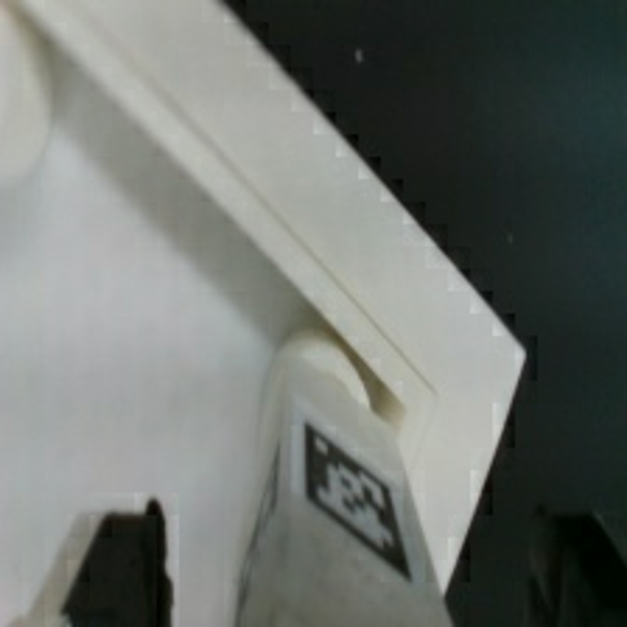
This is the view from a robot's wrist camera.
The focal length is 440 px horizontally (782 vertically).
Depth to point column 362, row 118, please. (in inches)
6.0 inches
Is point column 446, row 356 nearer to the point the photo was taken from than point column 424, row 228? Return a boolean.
True
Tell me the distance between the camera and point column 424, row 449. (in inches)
5.0 inches
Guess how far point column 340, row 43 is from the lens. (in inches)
5.9 inches
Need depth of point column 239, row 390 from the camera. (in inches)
5.8 inches
